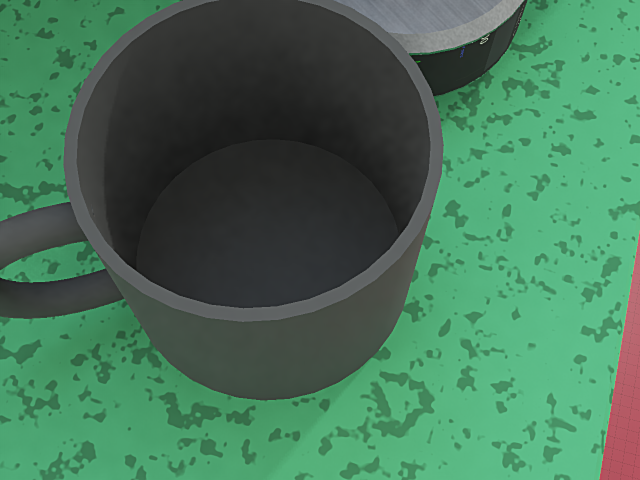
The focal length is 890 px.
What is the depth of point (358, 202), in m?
0.277
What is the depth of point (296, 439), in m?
0.253
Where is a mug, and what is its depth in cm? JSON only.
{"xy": [244, 192], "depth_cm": 27.9}
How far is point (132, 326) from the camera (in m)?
0.266
